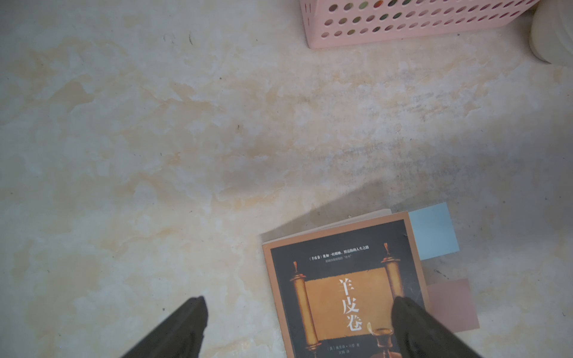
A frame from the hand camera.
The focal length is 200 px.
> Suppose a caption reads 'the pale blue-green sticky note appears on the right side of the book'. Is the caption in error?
no
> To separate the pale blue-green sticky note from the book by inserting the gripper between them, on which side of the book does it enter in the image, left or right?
right
